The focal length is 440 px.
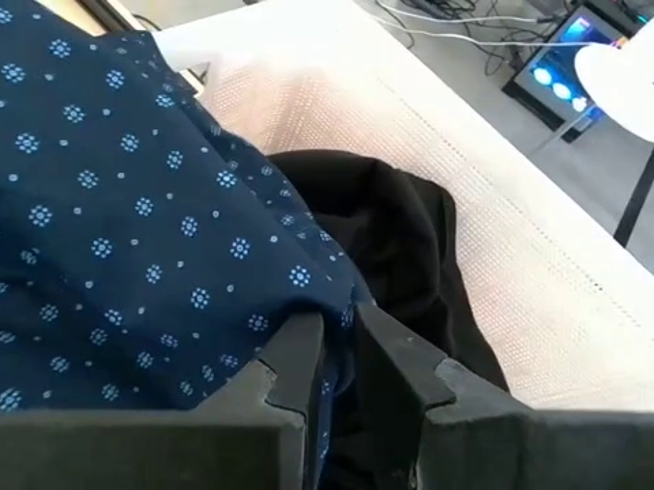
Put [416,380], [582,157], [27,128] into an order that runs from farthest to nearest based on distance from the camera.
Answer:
[582,157]
[27,128]
[416,380]

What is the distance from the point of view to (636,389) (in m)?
0.306

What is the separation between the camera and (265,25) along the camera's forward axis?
279 mm

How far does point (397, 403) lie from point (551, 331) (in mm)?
297

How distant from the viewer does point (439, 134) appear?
12.32 inches

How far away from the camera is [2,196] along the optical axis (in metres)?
0.097

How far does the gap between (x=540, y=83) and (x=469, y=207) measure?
244.0cm

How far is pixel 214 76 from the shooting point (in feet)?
0.904

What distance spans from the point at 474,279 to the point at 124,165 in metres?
0.296

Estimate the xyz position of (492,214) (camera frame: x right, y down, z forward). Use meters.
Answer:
(0.114, -0.021, 0.317)

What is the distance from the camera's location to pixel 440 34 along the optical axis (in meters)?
2.522

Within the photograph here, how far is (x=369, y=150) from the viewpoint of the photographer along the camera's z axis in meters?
0.344

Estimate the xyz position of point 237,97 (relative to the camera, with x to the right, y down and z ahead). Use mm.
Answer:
(-63, -104, 306)

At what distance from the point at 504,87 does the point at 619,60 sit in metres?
0.971

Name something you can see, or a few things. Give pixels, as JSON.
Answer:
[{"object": "black garment", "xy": [395, 232]}]

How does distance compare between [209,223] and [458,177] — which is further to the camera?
[458,177]

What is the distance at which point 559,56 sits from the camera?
2280mm

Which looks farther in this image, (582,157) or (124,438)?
(582,157)
